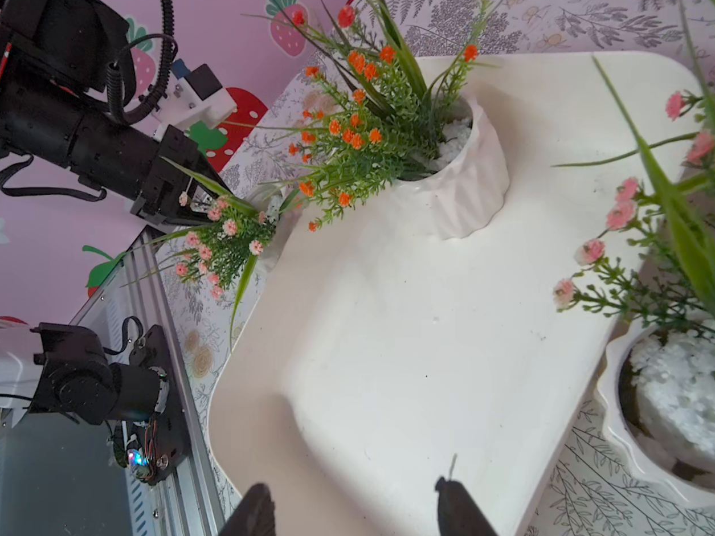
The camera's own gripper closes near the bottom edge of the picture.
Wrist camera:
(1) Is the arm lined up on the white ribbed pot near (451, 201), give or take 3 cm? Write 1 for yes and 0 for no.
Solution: 0
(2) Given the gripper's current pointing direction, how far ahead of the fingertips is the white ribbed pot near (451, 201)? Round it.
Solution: 23 cm.
